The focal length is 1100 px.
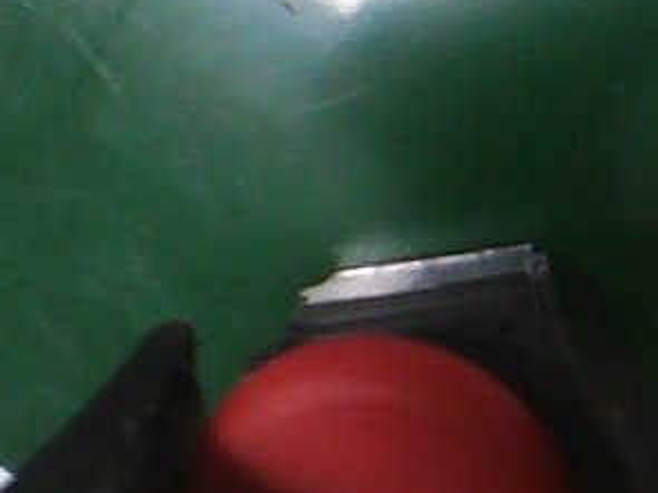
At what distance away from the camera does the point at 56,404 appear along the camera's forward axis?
0.19 meters

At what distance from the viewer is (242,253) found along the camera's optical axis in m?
0.18

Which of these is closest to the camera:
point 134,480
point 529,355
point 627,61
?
point 134,480

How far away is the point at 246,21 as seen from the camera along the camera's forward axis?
0.561 feet

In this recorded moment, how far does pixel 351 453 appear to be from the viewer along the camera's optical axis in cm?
9.5

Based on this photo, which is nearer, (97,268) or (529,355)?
(529,355)

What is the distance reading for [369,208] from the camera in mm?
174

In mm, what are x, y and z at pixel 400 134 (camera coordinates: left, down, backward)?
(-11, -17, -171)

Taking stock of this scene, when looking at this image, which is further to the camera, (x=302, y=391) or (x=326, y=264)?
(x=326, y=264)

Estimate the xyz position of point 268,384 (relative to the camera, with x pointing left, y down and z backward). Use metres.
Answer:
(0.005, 0.012, -0.099)

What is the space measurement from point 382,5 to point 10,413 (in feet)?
0.30

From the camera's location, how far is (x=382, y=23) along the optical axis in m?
0.17

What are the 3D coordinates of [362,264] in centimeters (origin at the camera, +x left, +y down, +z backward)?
(-0.5, 0.3, -17.6)

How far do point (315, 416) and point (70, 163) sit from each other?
9.6 centimetres

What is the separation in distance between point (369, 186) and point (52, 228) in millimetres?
52

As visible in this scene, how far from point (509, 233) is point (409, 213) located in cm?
1.6

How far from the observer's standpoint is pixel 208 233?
178 millimetres

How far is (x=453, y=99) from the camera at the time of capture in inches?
6.65

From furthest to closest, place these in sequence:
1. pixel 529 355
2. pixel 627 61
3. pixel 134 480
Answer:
1. pixel 627 61
2. pixel 529 355
3. pixel 134 480

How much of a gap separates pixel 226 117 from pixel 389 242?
33mm

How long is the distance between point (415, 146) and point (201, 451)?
0.269ft

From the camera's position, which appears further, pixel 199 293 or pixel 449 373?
pixel 199 293

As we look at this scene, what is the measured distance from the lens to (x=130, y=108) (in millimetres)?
176
